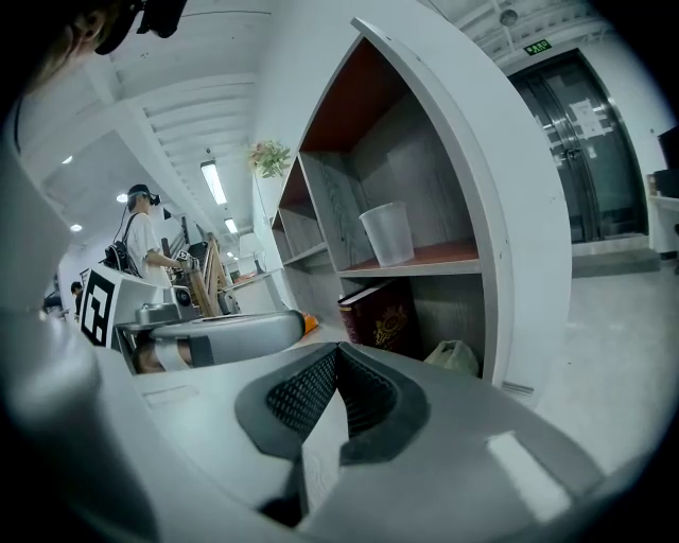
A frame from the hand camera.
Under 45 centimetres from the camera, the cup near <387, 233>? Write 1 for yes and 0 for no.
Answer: 1
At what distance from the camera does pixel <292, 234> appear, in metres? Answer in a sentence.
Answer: Looking through the camera, pixel <292, 234> is about 0.588 metres away.
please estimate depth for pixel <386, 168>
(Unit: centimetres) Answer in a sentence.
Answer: Pixel <386, 168> is at a depth of 28.9 centimetres.
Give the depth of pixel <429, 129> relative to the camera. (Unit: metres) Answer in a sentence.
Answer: From the lens, pixel <429, 129> is about 0.191 metres away.
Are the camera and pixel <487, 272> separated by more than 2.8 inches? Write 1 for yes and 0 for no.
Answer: 1
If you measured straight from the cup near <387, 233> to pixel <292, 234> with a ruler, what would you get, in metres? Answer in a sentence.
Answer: Taking depth into account, the cup near <387, 233> and pixel <292, 234> are 0.465 metres apart.
